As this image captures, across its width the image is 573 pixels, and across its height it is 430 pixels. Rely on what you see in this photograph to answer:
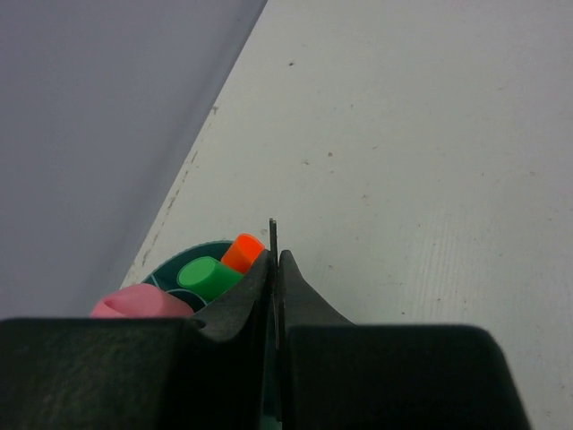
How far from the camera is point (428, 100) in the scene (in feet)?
1.174

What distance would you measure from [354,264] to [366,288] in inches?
0.91

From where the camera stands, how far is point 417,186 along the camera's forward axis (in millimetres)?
312

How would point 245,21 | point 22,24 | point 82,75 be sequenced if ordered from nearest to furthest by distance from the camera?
1. point 22,24
2. point 82,75
3. point 245,21

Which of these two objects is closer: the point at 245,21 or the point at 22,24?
the point at 22,24

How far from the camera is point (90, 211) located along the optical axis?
15.35 inches

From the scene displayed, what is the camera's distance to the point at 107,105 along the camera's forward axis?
1.315 ft

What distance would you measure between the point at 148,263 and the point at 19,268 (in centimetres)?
11.7

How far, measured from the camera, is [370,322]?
0.269m

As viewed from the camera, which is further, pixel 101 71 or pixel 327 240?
pixel 101 71

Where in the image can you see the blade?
[272,235]

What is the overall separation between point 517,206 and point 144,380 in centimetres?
30.2

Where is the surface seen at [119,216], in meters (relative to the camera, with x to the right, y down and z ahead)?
(-0.210, -0.002, 0.422)

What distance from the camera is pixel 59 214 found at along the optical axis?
361 mm

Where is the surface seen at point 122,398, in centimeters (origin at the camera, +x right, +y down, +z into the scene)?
(-1.8, 1.9, 3.7)

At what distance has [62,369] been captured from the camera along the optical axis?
38 millimetres

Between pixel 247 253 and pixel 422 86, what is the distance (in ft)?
0.926

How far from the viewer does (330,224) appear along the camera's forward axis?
12.89 inches
